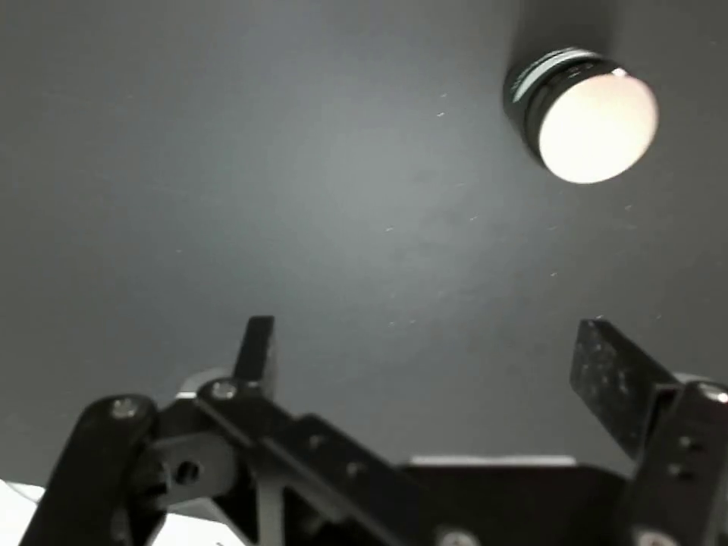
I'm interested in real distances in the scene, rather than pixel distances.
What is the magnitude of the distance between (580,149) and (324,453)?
26.4 centimetres

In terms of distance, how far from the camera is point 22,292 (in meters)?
0.51

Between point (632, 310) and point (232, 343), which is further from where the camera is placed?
point (232, 343)

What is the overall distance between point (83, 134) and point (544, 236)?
0.38 meters

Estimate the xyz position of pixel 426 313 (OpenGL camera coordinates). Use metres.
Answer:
(0.053, -0.035, -0.487)

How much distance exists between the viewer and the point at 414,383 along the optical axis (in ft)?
1.71

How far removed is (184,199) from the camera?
45.3cm

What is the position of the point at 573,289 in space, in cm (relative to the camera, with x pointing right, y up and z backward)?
(17.0, -1.3, -46.7)

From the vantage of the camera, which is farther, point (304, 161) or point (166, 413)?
point (304, 161)

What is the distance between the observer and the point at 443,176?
16.95 inches

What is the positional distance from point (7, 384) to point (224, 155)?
36.2 centimetres

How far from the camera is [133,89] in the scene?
0.41 m

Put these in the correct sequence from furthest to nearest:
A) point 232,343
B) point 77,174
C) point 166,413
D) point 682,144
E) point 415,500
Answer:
point 232,343 → point 77,174 → point 682,144 → point 166,413 → point 415,500

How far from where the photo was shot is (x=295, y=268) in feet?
1.56

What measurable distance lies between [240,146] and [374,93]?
0.11 meters

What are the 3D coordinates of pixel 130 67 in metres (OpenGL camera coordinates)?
(-0.176, 0.154, -0.407)

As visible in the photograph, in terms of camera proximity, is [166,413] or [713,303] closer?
[166,413]

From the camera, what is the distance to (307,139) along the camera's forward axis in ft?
1.39

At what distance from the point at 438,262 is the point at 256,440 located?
38.1cm

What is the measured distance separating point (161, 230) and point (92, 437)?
398mm

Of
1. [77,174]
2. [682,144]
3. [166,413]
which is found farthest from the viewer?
[77,174]

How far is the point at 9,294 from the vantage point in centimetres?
50.8

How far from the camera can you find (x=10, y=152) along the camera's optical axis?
44.4 centimetres
